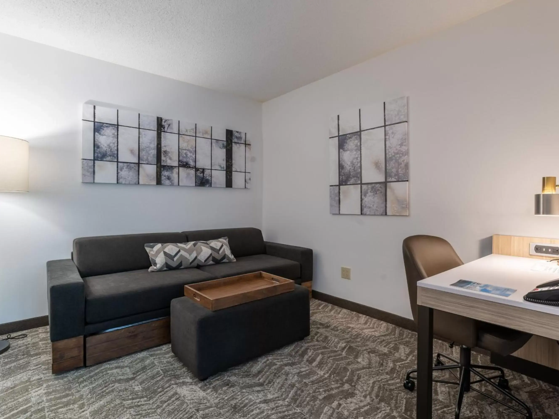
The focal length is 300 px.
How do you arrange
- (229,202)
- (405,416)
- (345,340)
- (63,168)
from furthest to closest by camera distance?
1. (229,202)
2. (63,168)
3. (345,340)
4. (405,416)

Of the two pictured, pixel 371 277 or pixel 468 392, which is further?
pixel 371 277

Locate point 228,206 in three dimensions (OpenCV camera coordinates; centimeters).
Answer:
(-66, -4, 395)

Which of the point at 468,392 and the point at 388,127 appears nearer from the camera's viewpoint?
the point at 468,392

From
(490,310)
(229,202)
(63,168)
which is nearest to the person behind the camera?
(490,310)

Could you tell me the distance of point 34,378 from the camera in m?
1.96

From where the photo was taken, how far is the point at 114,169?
10.1 feet

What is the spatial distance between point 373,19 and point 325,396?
262cm

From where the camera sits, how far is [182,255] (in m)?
2.96

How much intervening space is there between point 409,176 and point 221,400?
2.21m

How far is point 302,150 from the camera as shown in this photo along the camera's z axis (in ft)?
12.1

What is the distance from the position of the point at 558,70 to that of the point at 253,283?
2602mm

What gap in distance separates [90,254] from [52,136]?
1141 mm

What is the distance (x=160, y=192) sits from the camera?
11.2 ft

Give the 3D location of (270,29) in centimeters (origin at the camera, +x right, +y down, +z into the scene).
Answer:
(-7, -144, 242)

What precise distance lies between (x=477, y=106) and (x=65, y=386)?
3.36m

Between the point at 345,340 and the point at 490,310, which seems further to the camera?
the point at 345,340

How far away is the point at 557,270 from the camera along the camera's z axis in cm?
152

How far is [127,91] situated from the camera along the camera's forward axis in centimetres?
319

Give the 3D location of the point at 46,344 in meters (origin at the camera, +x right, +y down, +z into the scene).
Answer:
(-1.82, 1.06, 2.43)

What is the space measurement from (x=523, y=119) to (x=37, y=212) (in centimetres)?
394

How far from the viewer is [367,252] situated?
9.73 feet

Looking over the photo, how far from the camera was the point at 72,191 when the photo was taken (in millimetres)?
2918
